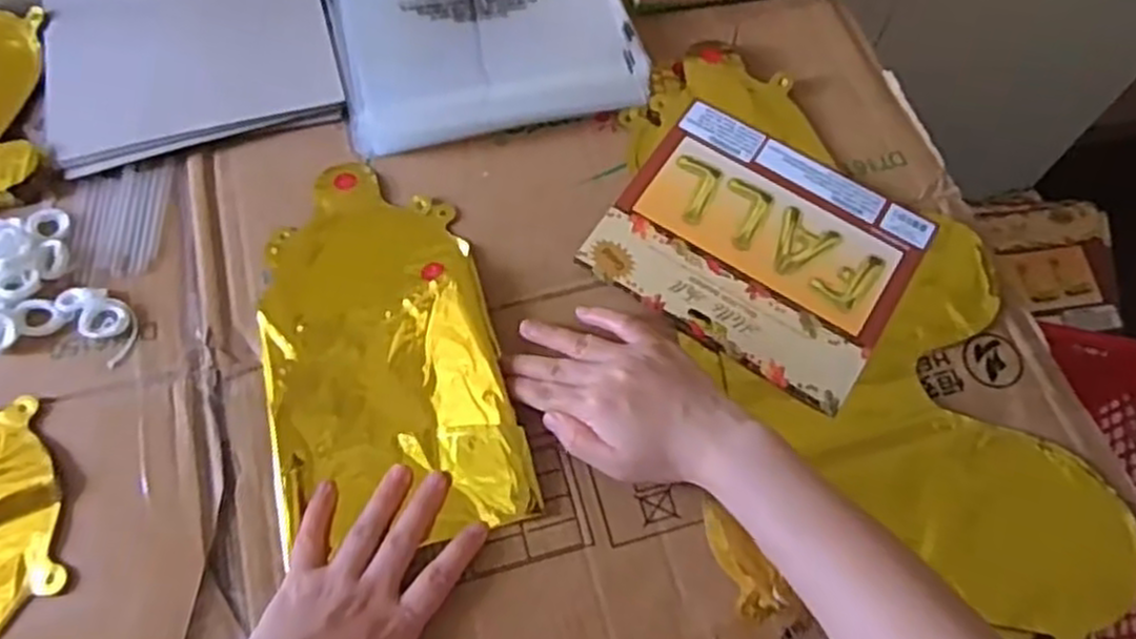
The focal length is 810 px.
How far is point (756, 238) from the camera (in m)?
0.539
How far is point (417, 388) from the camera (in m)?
0.503
